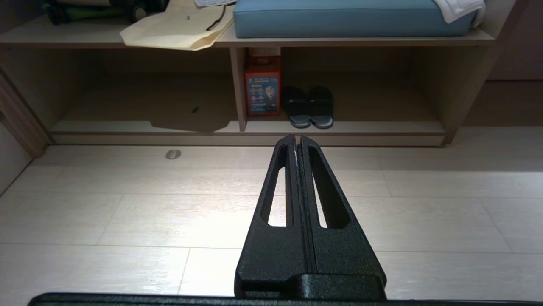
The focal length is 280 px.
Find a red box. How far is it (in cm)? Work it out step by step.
Pixel: (263, 70)
Edges: (262, 56), (262, 115)
Apparent size = 115 - 56 = 59 px
True size ~ 23.0 cm
Depth = focal length * true size / apparent size = 280 * 23.0 / 59 = 109.2 cm
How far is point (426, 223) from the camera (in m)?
0.851
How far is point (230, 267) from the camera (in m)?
0.755
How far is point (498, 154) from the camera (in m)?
1.059
